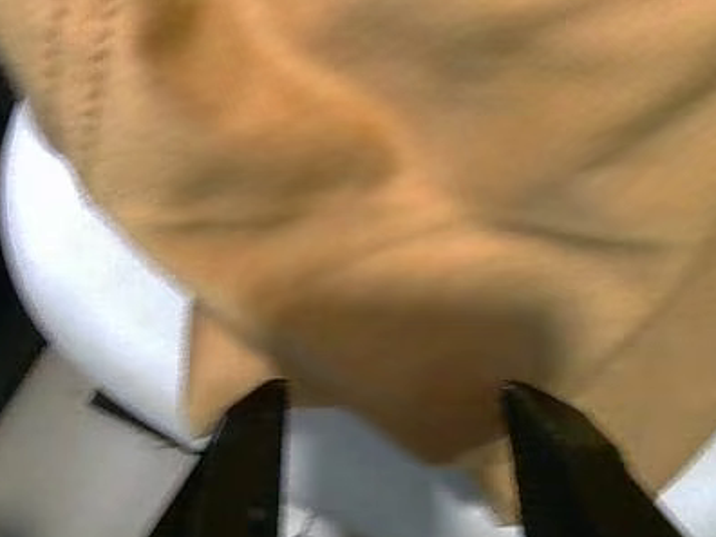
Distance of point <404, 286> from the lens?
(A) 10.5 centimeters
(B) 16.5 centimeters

A

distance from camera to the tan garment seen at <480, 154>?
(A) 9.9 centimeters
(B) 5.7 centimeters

A

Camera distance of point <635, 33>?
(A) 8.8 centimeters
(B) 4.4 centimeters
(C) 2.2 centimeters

A

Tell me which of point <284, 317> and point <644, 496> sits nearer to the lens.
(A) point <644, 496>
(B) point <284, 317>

A

